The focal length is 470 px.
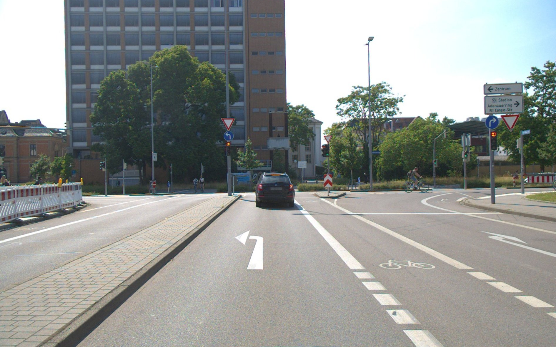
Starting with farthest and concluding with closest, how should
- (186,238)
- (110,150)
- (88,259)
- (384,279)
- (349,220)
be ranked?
(110,150) > (349,220) > (186,238) > (88,259) > (384,279)

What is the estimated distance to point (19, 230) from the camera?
1380 centimetres

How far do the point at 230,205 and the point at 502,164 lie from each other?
2466 inches

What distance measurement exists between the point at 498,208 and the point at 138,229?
1419 cm

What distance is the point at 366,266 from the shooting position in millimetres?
7698

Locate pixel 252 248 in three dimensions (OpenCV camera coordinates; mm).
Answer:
(-514, 1420, 9463)

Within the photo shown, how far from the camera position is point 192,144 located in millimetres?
67800

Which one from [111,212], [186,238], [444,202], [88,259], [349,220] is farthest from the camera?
[444,202]

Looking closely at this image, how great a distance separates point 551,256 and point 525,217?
8.13m

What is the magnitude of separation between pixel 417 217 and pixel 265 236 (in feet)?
23.3

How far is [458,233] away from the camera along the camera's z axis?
39.4 feet

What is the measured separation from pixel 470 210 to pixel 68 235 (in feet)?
48.0

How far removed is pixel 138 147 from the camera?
63491 mm

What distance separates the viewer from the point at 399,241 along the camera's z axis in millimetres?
10504

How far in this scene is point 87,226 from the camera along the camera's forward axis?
556 inches

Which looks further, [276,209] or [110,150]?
[110,150]

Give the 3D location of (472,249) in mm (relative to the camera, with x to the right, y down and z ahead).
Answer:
(3843, 1444, 9377)

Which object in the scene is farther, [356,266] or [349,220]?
[349,220]

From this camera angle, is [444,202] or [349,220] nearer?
[349,220]

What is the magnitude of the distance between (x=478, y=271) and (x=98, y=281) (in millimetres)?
5517

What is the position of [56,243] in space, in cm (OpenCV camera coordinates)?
(-490, 148, 1058)

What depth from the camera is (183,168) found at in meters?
66.9

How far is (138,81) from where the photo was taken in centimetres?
7471
